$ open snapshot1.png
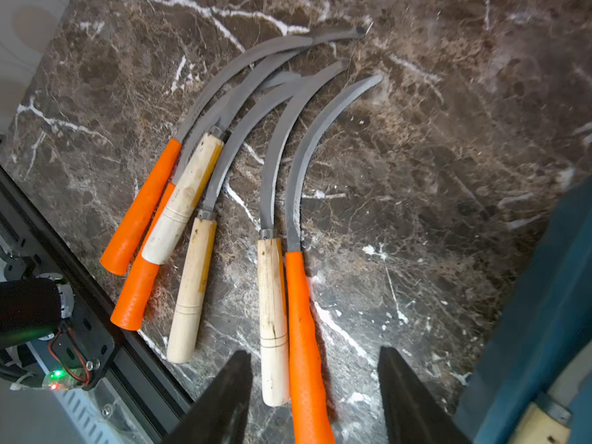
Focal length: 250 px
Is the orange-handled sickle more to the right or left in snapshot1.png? left
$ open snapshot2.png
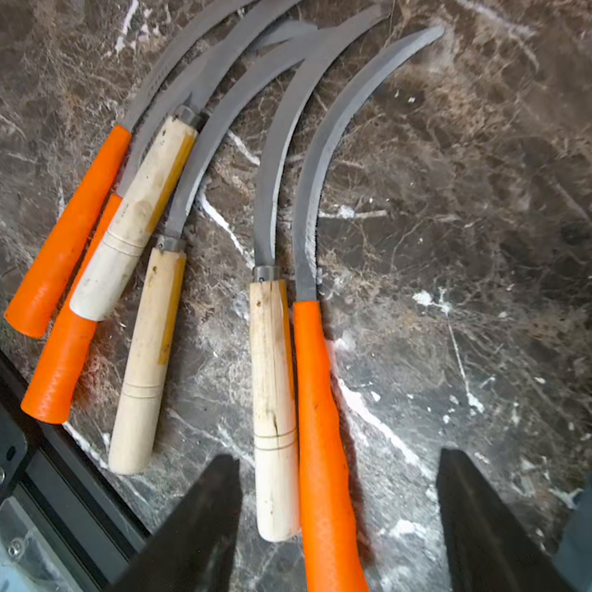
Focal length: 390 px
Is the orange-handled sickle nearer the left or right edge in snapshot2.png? left
